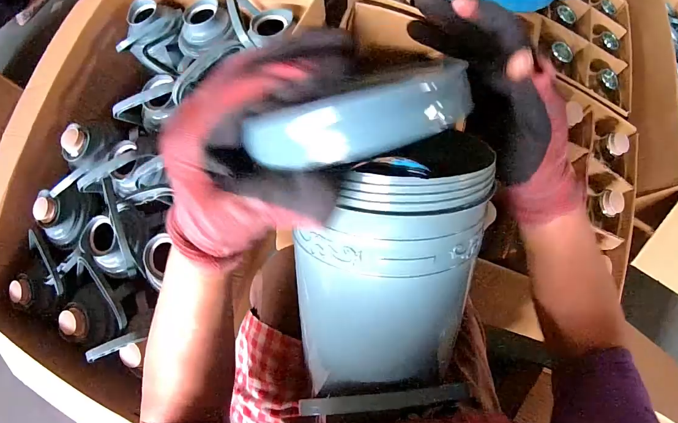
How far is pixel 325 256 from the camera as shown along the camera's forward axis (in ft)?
0.684

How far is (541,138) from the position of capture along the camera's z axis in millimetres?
207

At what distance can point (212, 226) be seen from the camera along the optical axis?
0.617 ft

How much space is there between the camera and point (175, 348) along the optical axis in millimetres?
236

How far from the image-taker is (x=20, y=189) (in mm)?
484

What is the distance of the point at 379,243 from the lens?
0.645 ft

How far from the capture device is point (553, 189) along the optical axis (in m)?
0.236

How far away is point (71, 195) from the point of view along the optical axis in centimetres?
54.0

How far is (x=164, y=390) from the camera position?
24.0 centimetres
